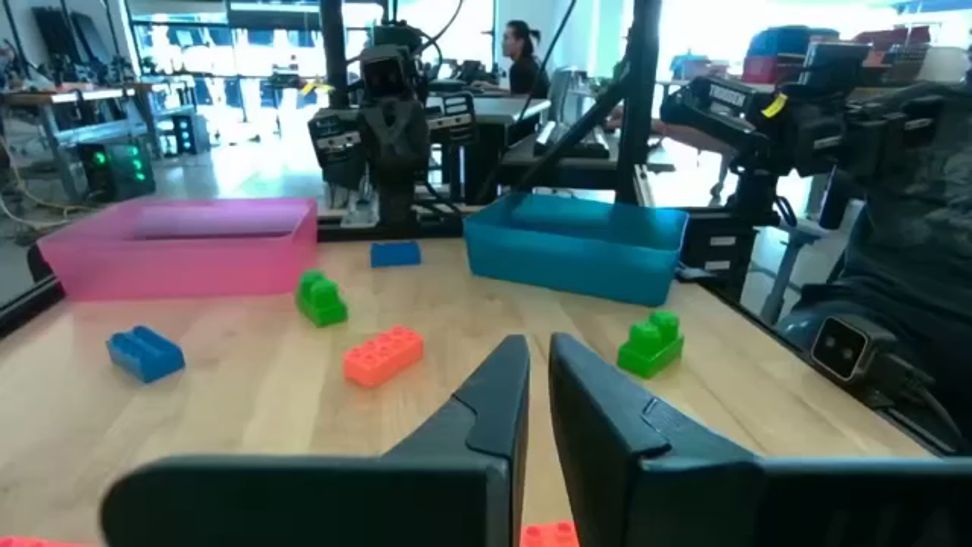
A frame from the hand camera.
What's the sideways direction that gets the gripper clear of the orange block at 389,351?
right
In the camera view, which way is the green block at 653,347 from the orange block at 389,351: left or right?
right
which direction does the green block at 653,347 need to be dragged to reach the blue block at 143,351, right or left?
left
